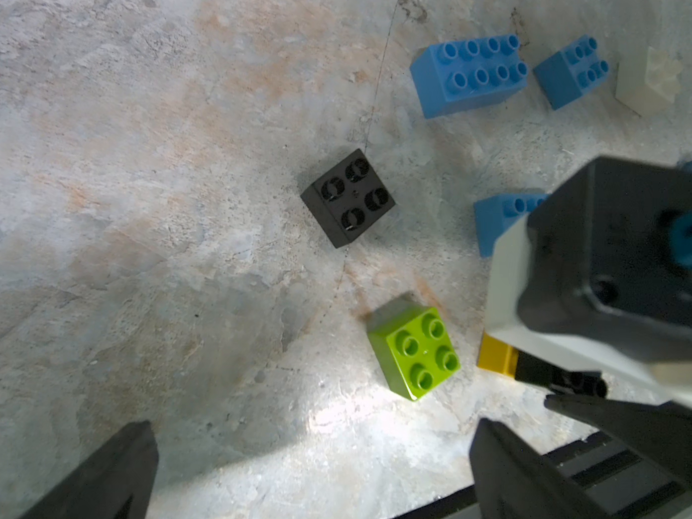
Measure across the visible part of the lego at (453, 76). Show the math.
True size ≈ 6.4 cm
Edge pixels: (415, 85), (522, 61)
Size in pixels = √((522 − 415)² + (85 − 61)²) = 110 px
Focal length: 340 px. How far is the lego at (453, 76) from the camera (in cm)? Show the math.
Depth = focal length × true size / size in pixels = 340 × 6.4 / 110 = 19.8 cm
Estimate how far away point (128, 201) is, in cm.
14.7
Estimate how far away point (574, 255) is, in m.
0.07
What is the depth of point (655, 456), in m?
0.12
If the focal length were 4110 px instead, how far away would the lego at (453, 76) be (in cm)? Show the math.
Depth = focal length × true size / size in pixels = 4110 × 6.4 / 110 = 239.1 cm
